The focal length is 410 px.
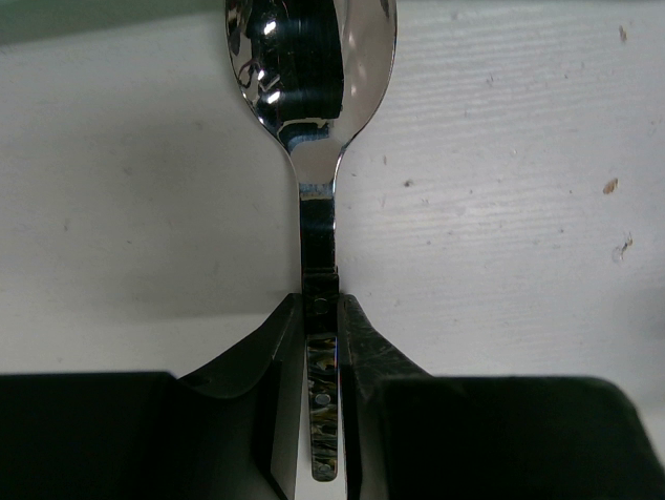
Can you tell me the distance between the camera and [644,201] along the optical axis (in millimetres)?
144

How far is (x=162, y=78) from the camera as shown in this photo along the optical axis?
0.377 feet

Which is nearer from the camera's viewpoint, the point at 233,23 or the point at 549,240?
the point at 233,23

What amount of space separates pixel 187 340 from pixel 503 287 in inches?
4.86

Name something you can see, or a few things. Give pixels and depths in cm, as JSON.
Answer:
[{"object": "spoon", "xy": [313, 94], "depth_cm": 10.6}]

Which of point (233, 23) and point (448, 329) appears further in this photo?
point (448, 329)

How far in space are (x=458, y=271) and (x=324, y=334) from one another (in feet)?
0.18

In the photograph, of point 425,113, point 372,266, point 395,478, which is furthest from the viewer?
point 372,266

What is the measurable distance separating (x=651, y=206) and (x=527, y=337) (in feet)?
0.22

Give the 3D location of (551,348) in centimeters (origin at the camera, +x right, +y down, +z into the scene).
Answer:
(9.4, 4.2, 17.3)

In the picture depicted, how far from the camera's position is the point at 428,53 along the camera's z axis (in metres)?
0.12

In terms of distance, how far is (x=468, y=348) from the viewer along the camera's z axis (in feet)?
0.56

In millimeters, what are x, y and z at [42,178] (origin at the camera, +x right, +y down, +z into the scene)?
(-89, -22, 125)

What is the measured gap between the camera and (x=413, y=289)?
0.505 ft

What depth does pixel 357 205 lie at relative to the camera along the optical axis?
0.14 metres

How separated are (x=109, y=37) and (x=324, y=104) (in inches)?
2.38

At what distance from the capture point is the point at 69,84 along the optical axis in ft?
0.38

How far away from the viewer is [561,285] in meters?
0.16
